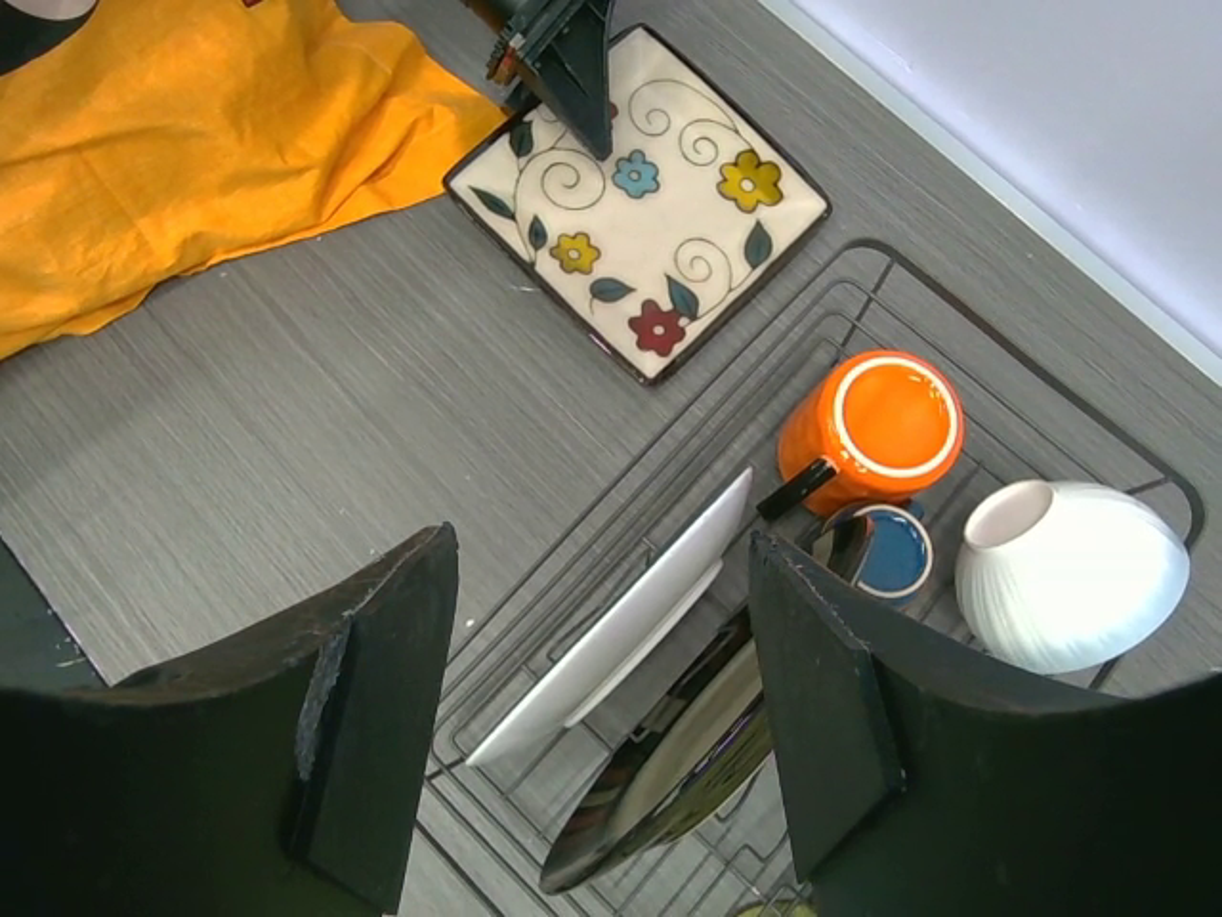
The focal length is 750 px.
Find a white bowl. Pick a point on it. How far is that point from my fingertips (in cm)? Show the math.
Where the fingertips would meet: pixel (600, 548), depth ≈ 14.9 cm
White bowl: pixel (1072, 572), depth ≈ 37.8 cm
Ahead = object depth - fingertip depth = 37.8 - 14.9 = 22.9 cm
Right of the fingertips ≈ 23.7 cm
Down from the fingertips ≈ 4.0 cm
Distance = √(ahead² + right² + down²) = √(22.9² + 23.7² + 4.0²) = 33.2 cm
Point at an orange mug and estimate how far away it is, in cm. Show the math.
Position in the image: (875, 434)
Opposite edges: (779, 446), (961, 412)
Apparent span = √((961 - 779)² + (446 - 412)²) = 185 px
True span ≈ 10.7 cm
Depth = focal length × true span / apparent span = 750 × 10.7 / 185 = 43.4 cm
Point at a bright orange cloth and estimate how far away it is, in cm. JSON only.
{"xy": [188, 134], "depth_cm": 46.4}
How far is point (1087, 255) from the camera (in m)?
0.574
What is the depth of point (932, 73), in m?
0.595
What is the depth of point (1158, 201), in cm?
52.8
